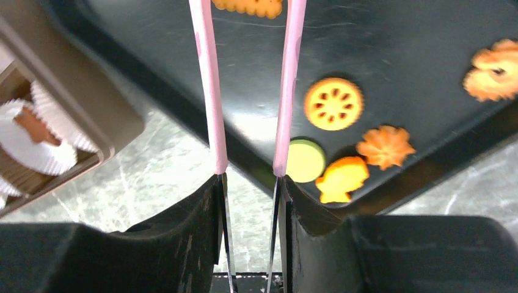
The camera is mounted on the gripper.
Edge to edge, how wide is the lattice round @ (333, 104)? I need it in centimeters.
4.8 cm.
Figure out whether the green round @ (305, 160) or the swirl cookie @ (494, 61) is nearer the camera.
The swirl cookie.
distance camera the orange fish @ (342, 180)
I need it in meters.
0.238 m.
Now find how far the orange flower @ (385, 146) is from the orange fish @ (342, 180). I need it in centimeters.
4.6 cm.
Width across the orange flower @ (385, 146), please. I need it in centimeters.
4.1 cm.
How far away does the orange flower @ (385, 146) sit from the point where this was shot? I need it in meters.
0.221 m.
